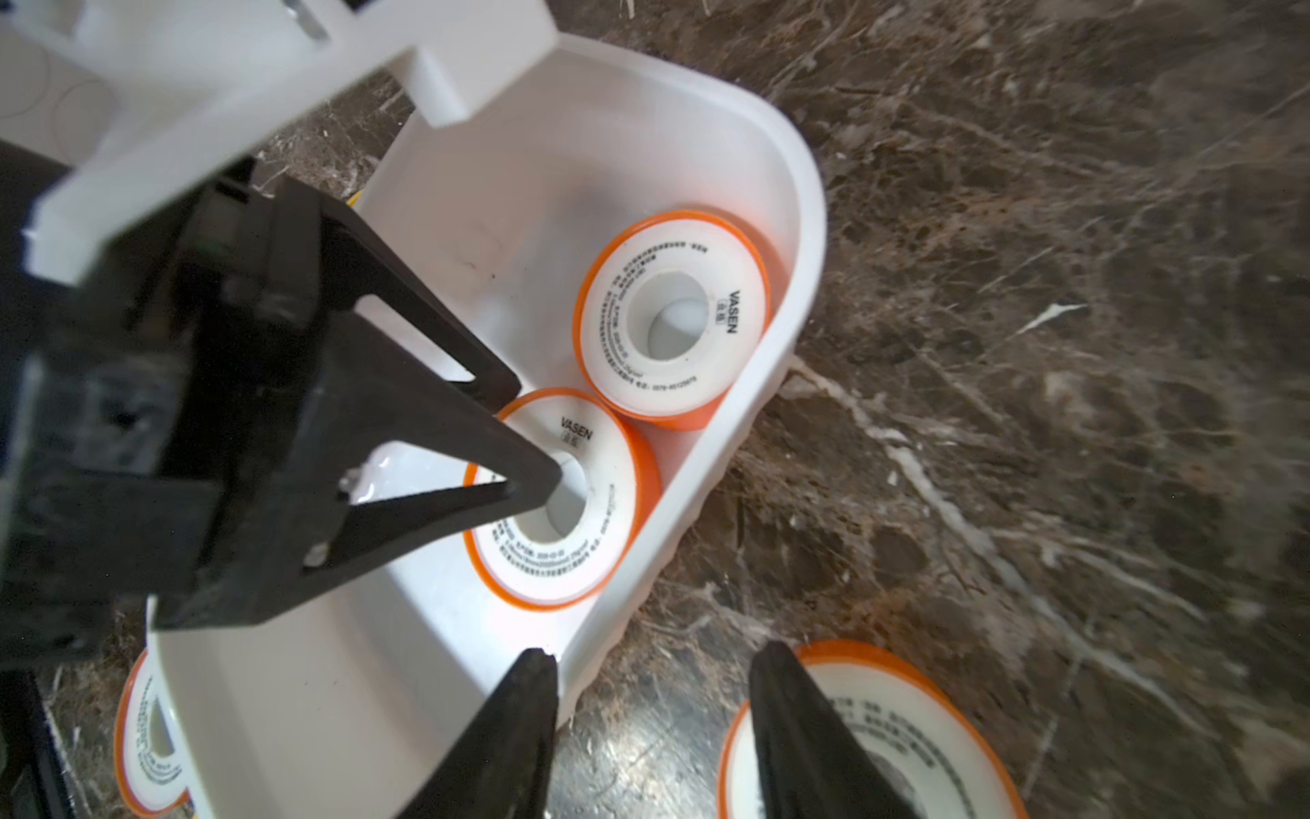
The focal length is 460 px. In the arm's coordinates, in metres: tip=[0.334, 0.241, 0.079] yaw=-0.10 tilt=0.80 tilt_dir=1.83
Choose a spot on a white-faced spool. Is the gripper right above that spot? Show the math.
White-faced spool: at (147, 760)
Going straight down, the gripper lands at: (722, 621)
Offset right in the picture ≈ -0.265 m
Offset up in the picture ≈ -0.069 m
Picture right, in the arm's axes = (cos(yaw), sin(yaw)) = (cos(-0.10), sin(-0.10)) = (0.995, -0.100)
Picture up, in the arm's axes = (-sin(yaw), cos(yaw)) = (0.100, 0.995)
Move = offset right × picture right + offset up × picture up = -0.265 × (0.995, -0.100) + (-0.069) × (0.100, 0.995) = (-0.271, -0.042) m
New position = tip + move = (0.334, 0.241) + (-0.271, -0.042) = (0.063, 0.199) m
Length of the move = √((-0.271)² + (-0.042)²) = 0.274 m
Lined up (within 0.02 m)? 0.274 ≥ 0.02, so no
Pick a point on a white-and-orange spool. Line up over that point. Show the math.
White-and-orange spool: at (548, 555)
Going straight down, the gripper lands at: (722, 621)
Offset right in the picture ≈ -0.053 m
Offset up in the picture ≈ 0.020 m
Picture right, in the arm's axes = (cos(yaw), sin(yaw)) = (cos(-0.10), sin(-0.10)) = (0.995, -0.100)
Picture up, in the arm's axes = (-sin(yaw), cos(yaw)) = (0.100, 0.995)
Move = offset right × picture right + offset up × picture up = -0.053 × (0.995, -0.100) + 0.020 × (0.100, 0.995) = (-0.051, 0.025) m
New position = tip + move = (0.334, 0.241) + (-0.051, 0.025) = (0.283, 0.266) m
Length of the move = √((-0.051)² + 0.025²) = 0.057 m
Lined up before moving (within 0.02 m)? 0.057 ≥ 0.02, so no
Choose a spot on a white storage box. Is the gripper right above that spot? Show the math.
White storage box: at (321, 706)
Going straight down, the gripper lands at: (722, 621)
Offset right in the picture ≈ -0.149 m
Offset up in the picture ≈ -0.033 m
Picture right, in the arm's axes = (cos(yaw), sin(yaw)) = (cos(-0.10), sin(-0.10)) = (0.995, -0.100)
Picture up, in the arm's axes = (-sin(yaw), cos(yaw)) = (0.100, 0.995)
Move = offset right × picture right + offset up × picture up = -0.149 × (0.995, -0.100) + (-0.033) × (0.100, 0.995) = (-0.152, -0.018) m
New position = tip + move = (0.334, 0.241) + (-0.152, -0.018) = (0.182, 0.223) m
Length of the move = √((-0.152)² + (-0.018)²) = 0.153 m
Lined up (within 0.02 m)? 0.153 ≥ 0.02, so no
